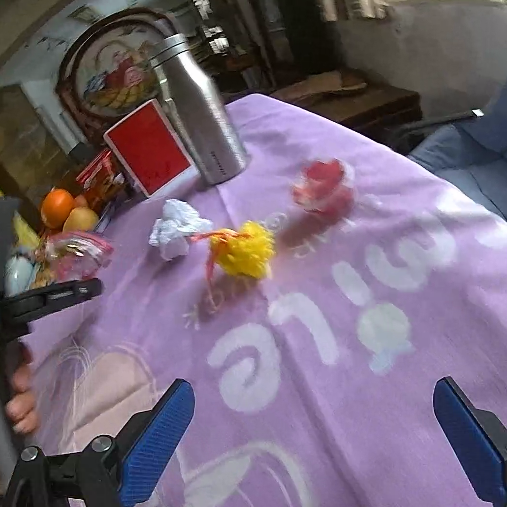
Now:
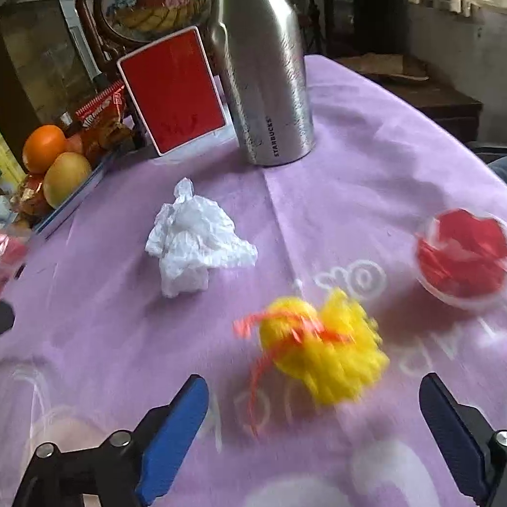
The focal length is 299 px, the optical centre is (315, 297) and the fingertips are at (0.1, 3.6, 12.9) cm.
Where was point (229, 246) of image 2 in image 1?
[195, 222]
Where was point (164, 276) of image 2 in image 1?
[161, 245]
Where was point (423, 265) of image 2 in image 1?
[296, 198]
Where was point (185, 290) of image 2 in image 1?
[176, 255]
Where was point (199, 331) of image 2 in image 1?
[186, 275]
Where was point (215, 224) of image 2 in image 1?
[185, 212]
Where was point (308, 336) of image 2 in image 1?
[229, 238]
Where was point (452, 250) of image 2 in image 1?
[311, 184]
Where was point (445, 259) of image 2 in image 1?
[308, 190]
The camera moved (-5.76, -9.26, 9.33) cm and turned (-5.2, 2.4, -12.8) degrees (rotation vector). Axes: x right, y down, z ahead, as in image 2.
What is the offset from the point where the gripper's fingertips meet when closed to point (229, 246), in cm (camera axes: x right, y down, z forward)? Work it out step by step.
Same point in image 1: (195, 222)
Lens distortion: too large to triangulate
Depth by eye ≈ 15.6 cm
Right of the camera ≈ -4.7 cm
Down from the camera ≈ -2.8 cm
From the fingertips = (right, down, depth) - fingertips = (-4.7, -2.8, 15.6) - (0.1, 3.6, 12.9) = (-4.8, -6.4, 2.7) cm
Is that point where the fingertips would close? no
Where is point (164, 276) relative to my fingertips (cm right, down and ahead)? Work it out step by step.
Same point in image 1: (161, 245)
Lens distortion: too large to triangulate
Depth by eye ≈ 14.6 cm
Right of the camera ≈ -8.1 cm
Down from the camera ≈ -1.1 cm
From the fingertips = (right, down, depth) - fingertips = (-8.1, -1.1, 14.6) - (0.1, 3.6, 12.9) = (-8.2, -4.7, 1.7) cm
Is that point where the fingertips would close? no
